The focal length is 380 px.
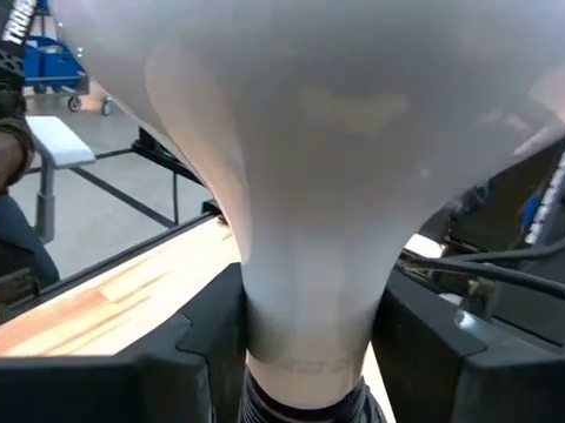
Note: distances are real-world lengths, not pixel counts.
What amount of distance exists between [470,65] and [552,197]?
10.10 inches

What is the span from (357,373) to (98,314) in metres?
0.370

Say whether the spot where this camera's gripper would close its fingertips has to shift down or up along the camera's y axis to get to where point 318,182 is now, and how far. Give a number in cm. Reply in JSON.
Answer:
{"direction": "up", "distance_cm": 2.3}

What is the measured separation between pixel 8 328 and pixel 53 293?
0.191 feet

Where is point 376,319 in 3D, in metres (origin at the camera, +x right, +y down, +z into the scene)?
(0.022, 0.026, 0.092)

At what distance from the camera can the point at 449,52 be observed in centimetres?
4.2

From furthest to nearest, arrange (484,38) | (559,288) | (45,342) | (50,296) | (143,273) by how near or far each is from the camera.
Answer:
(143,273) → (50,296) → (45,342) → (559,288) → (484,38)

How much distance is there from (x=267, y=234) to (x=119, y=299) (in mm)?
407

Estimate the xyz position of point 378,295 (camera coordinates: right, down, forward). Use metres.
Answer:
(0.021, 0.018, 0.083)

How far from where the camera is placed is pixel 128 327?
388 mm

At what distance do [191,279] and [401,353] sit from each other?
0.425 m

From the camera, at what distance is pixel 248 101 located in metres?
0.047

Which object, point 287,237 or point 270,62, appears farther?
point 287,237

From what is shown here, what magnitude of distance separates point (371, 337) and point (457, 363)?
3.6cm

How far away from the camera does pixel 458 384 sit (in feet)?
0.202

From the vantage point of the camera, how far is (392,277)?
0.094 m

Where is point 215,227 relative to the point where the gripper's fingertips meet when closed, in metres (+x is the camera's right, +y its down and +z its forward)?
(-0.112, 0.006, 0.487)

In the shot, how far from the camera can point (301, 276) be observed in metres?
0.071

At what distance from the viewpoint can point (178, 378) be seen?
0.045 m

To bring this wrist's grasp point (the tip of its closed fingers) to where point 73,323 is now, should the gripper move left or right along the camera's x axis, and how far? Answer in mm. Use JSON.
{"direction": "left", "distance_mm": 217}

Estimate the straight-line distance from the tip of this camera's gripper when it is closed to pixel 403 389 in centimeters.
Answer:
3.9

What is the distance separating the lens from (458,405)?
0.061 metres

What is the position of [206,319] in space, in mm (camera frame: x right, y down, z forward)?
(-14, 20, 70)

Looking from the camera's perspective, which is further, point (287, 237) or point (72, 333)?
point (72, 333)

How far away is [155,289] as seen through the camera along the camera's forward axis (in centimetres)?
44.5

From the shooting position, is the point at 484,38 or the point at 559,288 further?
the point at 559,288

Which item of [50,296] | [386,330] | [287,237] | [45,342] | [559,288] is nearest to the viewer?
[287,237]
